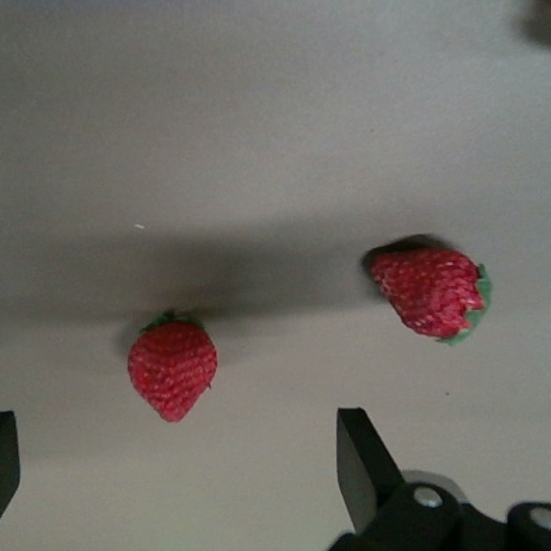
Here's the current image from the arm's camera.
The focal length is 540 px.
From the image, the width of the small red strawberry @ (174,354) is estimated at 3.0 centimeters.
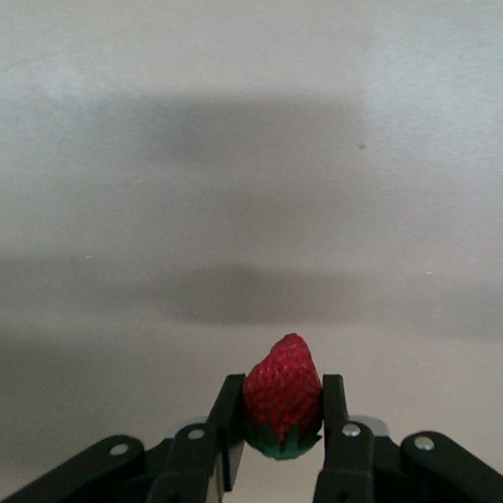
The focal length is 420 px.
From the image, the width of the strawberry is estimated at 2.5 centimeters.
